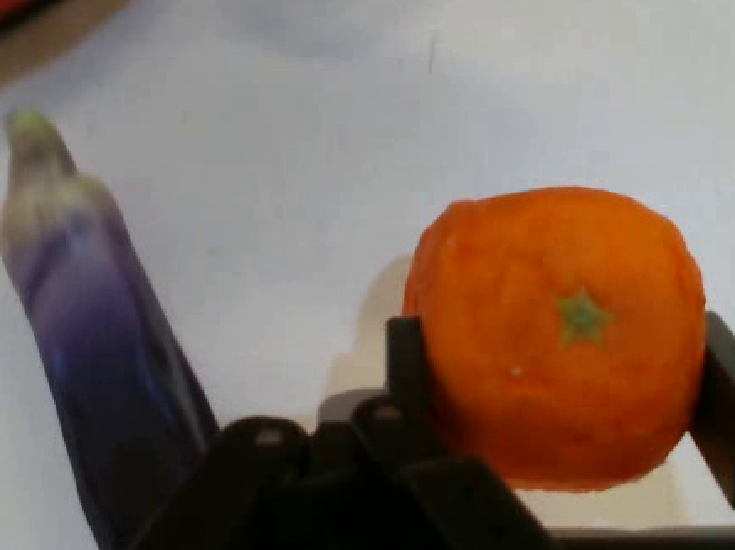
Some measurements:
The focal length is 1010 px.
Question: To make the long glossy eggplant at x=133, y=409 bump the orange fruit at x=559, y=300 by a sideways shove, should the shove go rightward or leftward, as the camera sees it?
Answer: rightward

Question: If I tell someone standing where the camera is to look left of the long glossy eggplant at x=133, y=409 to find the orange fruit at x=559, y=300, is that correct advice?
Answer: no

